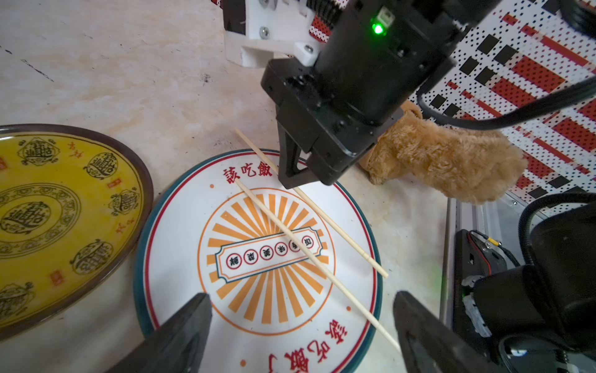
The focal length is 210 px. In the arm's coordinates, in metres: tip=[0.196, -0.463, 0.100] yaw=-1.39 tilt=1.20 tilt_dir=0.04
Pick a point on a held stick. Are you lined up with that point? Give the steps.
Held stick: at (344, 233)
Where the gripper would land, going straight down: (265, 331)
Error right in the picture: about 0.071 m
Error up in the picture: about 0.081 m
Picture right, in the arm's axes = (cos(yaw), sin(yaw)) = (cos(-1.39), sin(-1.39)) = (0.180, -0.984)
Picture up, in the arm's axes = (-sin(yaw), cos(yaw)) = (0.984, 0.180)
Move = error right * picture right + error up * picture up = 0.071 * (0.180, -0.984) + 0.081 * (0.984, 0.180) = (0.092, -0.055) m
New position = tip + move = (0.196, -0.463) + (0.092, -0.055) = (0.288, -0.518) m
Length of the move = sqrt(0.092^2 + (-0.055)^2) = 0.107 m
Lined up (within 0.02 m)? 0.107 >= 0.02, so no
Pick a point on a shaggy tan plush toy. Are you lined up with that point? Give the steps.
Shaggy tan plush toy: at (445, 162)
Where the gripper would land, going straight down: (265, 331)
Error right in the picture: about 0.155 m
Error up in the picture: about 0.133 m
Picture right, in the arm's axes = (cos(yaw), sin(yaw)) = (cos(-1.39), sin(-1.39)) = (0.180, -0.984)
Picture up, in the arm's axes = (-sin(yaw), cos(yaw)) = (0.984, 0.180)
Move = error right * picture right + error up * picture up = 0.155 * (0.180, -0.984) + 0.133 * (0.984, 0.180) = (0.159, -0.129) m
New position = tip + move = (0.196, -0.463) + (0.159, -0.129) = (0.355, -0.592) m
Length of the move = sqrt(0.159^2 + (-0.129)^2) = 0.205 m
Lined up (within 0.02 m)? 0.205 >= 0.02, so no
